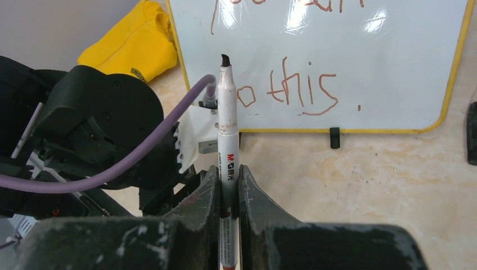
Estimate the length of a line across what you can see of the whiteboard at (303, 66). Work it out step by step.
Actual size: about 34.6 cm
Edge pixels: (183, 66), (457, 66)
Apparent size = 457 - 183 = 274 px
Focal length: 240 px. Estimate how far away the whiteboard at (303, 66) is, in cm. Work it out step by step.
Distance = focal length * actual size / apparent size = 240 * 34.6 / 274 = 30.3 cm
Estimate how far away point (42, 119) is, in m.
0.163
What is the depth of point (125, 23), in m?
0.623
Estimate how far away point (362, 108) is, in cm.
32.0
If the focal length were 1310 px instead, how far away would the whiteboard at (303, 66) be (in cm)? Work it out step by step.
Distance = focal length * actual size / apparent size = 1310 * 34.6 / 274 = 165.4 cm
